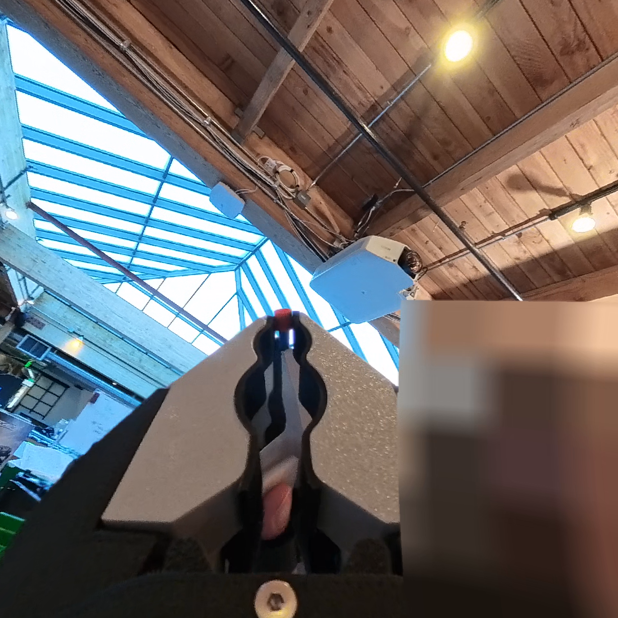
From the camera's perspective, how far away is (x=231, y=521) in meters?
0.066

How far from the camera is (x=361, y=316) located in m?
2.725

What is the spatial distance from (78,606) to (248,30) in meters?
2.969

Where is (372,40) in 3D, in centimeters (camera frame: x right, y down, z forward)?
(33.3, -146.0, 224.6)

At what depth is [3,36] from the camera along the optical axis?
12.277 feet

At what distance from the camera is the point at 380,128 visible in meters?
2.592

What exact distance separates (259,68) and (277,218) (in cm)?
93.5

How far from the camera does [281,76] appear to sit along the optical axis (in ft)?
7.457

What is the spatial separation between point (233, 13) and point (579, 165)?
2240 mm

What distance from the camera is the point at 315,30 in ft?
7.549

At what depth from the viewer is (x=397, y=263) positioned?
2.209m

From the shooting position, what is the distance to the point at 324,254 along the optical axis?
289.1 cm

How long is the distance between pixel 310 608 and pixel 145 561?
2.8 centimetres

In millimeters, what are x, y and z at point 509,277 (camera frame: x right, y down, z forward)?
(1610, -210, 3118)

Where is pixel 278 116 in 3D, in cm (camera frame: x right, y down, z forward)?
(-24.3, -134.7, 279.0)

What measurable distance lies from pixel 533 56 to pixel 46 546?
104.03 inches

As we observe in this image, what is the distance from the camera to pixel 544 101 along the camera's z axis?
2183 millimetres
